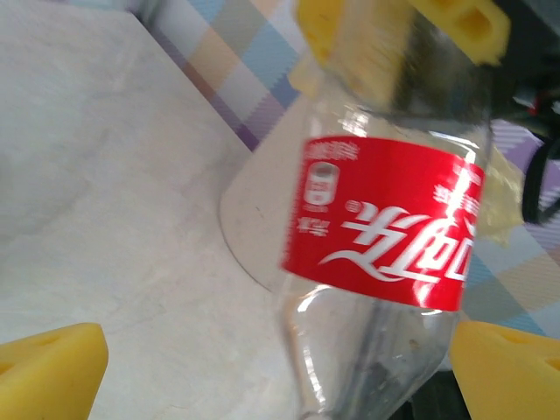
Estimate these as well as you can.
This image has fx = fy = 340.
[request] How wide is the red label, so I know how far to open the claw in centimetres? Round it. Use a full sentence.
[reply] In reality, the red label is 6 centimeters wide.
